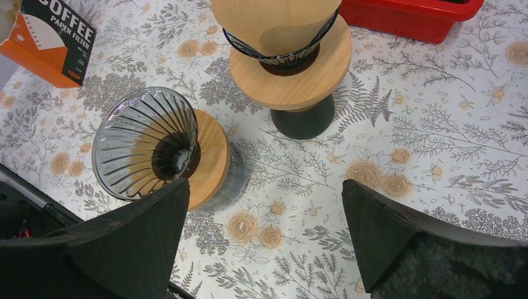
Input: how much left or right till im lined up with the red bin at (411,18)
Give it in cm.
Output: 18.8 to the right
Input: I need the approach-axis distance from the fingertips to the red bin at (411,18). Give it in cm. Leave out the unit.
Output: 27.3
